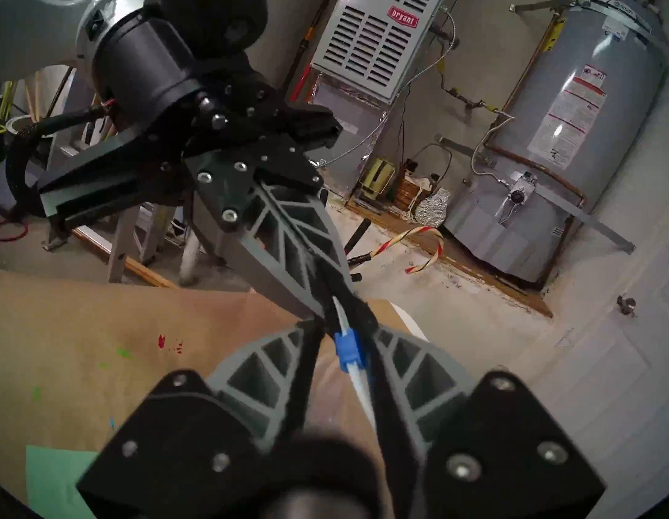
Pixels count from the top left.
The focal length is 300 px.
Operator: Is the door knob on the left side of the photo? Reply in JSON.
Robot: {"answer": "no"}
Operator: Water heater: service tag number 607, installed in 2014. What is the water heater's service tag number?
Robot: The water heater's service tag number is 607.
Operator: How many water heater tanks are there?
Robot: There is one water heater tank.
Operator: Please report the distance between the lens and the blue zipper slider at (349,351). Tell me briefly.
Robot: Depth: 115 millimetres.
Operator: So how far is the point at (620,254) from the blue zipper slider at (349,351)? Tell me briefly.
Robot: Roughly 1545 millimetres in a straight line.
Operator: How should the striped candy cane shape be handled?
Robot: Grip gently; it may snap.
